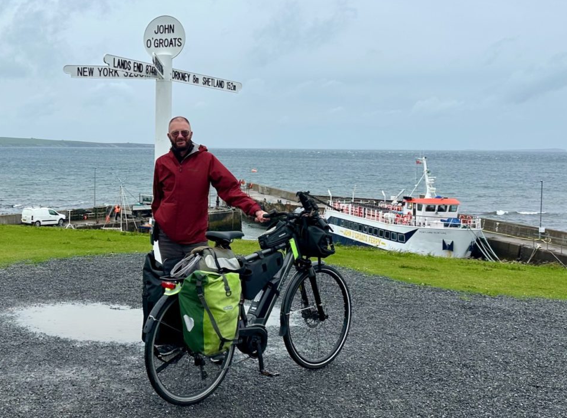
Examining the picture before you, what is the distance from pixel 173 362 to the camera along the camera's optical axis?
4.17 meters

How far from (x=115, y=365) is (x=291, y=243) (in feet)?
5.94

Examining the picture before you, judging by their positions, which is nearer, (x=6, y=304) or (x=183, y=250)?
(x=183, y=250)

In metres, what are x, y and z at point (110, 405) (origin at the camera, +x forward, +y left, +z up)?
(4.11, 1.21, -1.37)

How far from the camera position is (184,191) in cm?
473

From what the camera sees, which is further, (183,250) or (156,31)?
(156,31)

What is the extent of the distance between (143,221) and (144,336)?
36.7 meters

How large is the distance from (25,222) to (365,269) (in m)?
29.0

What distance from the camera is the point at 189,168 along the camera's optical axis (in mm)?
4732

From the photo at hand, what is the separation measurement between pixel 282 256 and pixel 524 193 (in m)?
79.9

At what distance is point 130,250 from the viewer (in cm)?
1245

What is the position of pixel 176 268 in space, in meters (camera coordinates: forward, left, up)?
(4.20, 0.76, -0.42)

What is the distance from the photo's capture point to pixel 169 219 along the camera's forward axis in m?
4.76

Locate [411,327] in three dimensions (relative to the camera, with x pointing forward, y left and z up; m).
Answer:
(6.32, -1.37, -1.27)

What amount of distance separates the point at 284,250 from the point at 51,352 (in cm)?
233

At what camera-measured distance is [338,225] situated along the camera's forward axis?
34243 millimetres

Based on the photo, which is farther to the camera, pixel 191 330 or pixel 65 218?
pixel 65 218

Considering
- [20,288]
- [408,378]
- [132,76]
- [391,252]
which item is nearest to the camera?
[408,378]

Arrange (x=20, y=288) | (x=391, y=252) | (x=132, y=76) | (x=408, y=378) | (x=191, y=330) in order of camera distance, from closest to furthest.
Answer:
(x=191, y=330), (x=408, y=378), (x=132, y=76), (x=20, y=288), (x=391, y=252)

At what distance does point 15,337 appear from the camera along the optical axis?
5646 mm

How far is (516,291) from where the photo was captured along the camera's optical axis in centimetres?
916

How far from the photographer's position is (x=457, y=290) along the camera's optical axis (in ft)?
28.1

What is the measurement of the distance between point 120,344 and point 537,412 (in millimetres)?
3588
